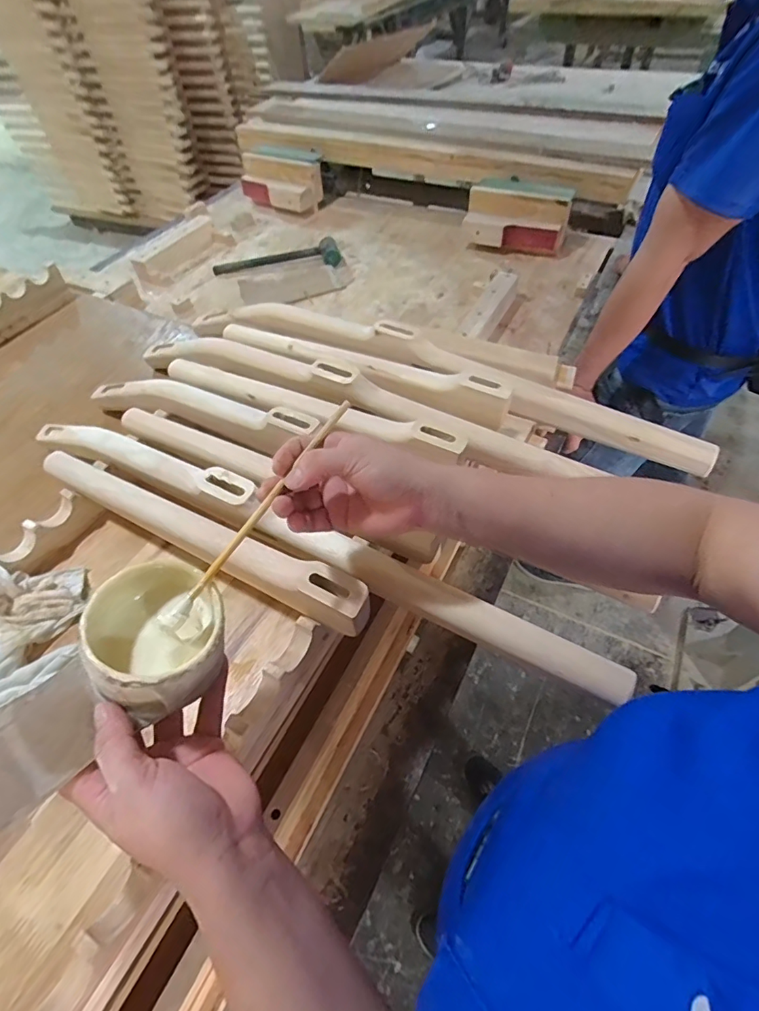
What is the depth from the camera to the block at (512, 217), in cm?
128.6
